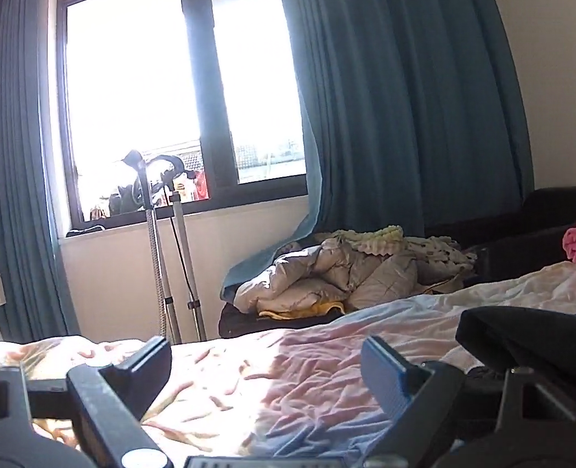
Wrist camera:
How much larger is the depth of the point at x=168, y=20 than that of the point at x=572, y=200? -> about 1.6 ft
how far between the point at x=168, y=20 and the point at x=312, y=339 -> about 6.4 ft
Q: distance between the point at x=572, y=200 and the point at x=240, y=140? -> about 5.2 ft
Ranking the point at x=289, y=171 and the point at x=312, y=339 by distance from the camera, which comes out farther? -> the point at x=289, y=171
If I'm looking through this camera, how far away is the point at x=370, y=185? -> about 5.8 ft
